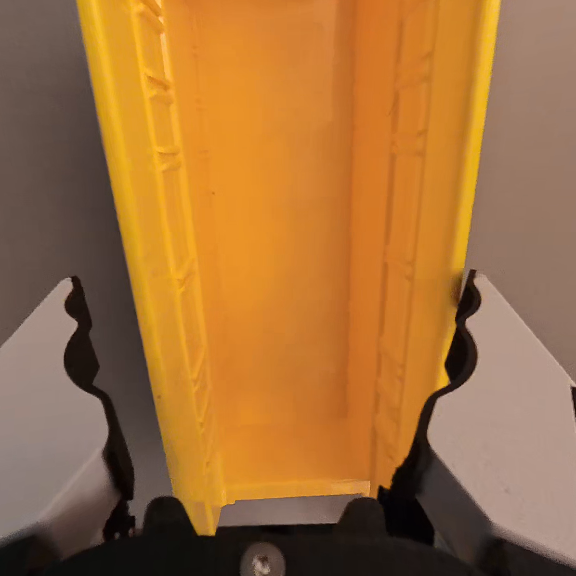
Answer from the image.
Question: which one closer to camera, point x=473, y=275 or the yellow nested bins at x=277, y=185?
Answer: point x=473, y=275

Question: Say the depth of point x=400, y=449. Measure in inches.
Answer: about 7.1 inches

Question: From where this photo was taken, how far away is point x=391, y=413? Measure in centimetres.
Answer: about 18.5 centimetres

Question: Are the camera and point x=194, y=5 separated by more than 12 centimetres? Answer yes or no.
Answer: yes

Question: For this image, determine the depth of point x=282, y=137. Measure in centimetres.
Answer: about 20.0 centimetres

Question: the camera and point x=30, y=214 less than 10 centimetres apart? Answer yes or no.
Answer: no

